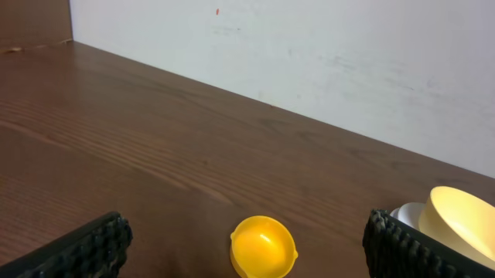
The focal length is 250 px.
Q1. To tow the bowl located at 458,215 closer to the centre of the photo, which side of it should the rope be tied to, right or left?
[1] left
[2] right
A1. [1] left

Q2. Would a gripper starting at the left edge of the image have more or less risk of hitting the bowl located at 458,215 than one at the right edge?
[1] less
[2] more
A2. [1] less

